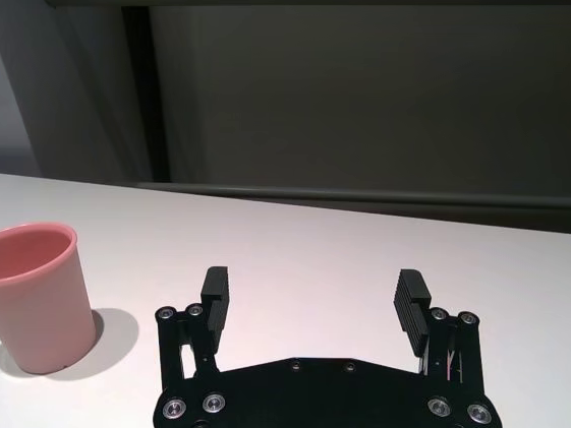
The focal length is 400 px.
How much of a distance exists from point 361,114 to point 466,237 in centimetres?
52.5

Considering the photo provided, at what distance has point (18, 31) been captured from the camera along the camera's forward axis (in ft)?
1.90

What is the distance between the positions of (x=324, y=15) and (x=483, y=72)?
0.34m

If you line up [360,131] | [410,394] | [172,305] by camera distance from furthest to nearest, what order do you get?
1. [360,131]
2. [172,305]
3. [410,394]

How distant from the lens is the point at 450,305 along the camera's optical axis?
0.32 metres

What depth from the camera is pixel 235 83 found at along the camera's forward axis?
87.2cm

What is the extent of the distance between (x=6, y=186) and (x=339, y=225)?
1.429ft

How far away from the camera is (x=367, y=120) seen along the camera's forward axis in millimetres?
876

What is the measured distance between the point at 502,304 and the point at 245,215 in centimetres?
26.6

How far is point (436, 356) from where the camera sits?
0.13 metres

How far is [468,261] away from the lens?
36.8 cm

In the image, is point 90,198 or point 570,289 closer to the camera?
point 570,289

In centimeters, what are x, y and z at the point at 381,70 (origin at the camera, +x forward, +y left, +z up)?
(82.7, -19.5, 29.2)

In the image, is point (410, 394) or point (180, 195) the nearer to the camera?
point (410, 394)

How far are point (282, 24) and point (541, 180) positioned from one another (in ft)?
2.17

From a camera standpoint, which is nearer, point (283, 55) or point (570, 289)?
point (570, 289)

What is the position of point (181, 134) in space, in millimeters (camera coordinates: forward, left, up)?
(947, 243, 185)

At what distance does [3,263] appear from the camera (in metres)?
0.26

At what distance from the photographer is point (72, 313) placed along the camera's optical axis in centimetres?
25.3

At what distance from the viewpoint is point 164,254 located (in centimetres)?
38.3

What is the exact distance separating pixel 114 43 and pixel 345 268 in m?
0.74

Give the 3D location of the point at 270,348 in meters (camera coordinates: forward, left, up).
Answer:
(0.278, 0.011, -0.094)

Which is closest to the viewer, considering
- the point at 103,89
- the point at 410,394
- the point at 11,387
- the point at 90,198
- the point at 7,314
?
the point at 410,394
